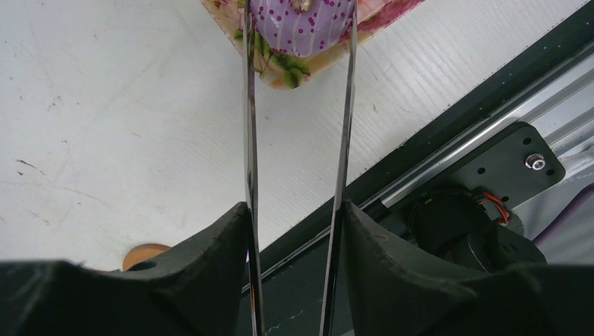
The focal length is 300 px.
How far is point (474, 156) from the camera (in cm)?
25.6
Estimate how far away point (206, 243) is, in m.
0.090
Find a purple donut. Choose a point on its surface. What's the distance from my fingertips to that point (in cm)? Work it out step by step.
Where the fingertips would meet: at (295, 206), depth ~ 14.9 cm
Purple donut: at (300, 31), depth ~ 18.8 cm
Forward = object depth - fingertip depth = 18.8 - 14.9 = 3.9 cm
Right of the fingertips ~ 0.3 cm
Down from the fingertips ~ -10.4 cm
Straight-line distance = sqrt(forward**2 + right**2 + down**2) = sqrt(3.9**2 + 0.3**2 + (-10.4)**2) = 11.1 cm
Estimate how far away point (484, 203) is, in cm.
27.9
